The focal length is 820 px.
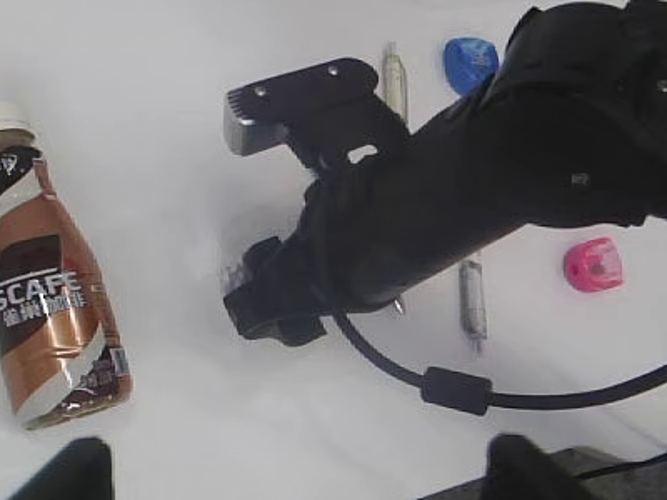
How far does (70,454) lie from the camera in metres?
0.108

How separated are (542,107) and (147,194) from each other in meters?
0.284

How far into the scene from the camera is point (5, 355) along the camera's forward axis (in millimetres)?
385

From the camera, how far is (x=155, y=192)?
1.584 feet

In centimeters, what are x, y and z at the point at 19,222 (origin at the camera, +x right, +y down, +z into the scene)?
(-15.4, -1.4, 39.4)

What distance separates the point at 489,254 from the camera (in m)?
0.583

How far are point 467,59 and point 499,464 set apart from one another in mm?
519

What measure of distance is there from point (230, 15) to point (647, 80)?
1.140 feet

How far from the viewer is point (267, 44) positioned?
0.547 metres

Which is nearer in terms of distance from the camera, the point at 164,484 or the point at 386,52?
the point at 164,484

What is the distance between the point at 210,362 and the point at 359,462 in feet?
0.364

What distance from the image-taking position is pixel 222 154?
0.510 metres

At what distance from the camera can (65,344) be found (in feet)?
1.246

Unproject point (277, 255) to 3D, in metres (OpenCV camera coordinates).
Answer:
(-0.027, 0.003, 0.391)

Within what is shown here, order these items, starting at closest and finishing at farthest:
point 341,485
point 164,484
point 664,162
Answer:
point 664,162 → point 164,484 → point 341,485

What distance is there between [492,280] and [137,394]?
10.32 inches

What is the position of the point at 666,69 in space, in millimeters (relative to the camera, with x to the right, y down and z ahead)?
(96, -52, 247)

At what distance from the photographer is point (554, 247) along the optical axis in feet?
2.007

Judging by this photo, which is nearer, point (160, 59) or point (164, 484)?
point (164, 484)

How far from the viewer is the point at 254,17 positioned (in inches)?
21.56

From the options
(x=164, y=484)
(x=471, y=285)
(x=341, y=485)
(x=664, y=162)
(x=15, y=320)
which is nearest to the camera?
(x=664, y=162)

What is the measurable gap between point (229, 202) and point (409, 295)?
0.135 meters

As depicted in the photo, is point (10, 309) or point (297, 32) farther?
point (297, 32)
